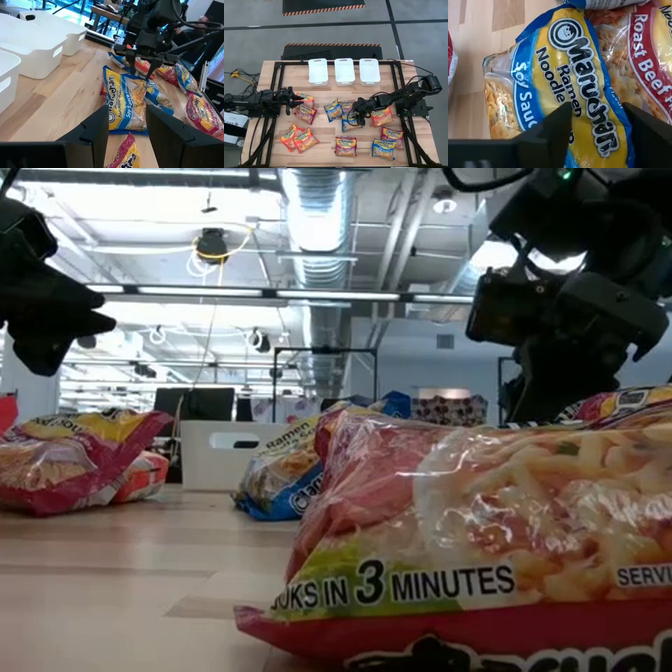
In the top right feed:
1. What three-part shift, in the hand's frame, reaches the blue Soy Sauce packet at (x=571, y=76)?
0.7 inches to the left; 1.0 inches up; 0.2 inches back
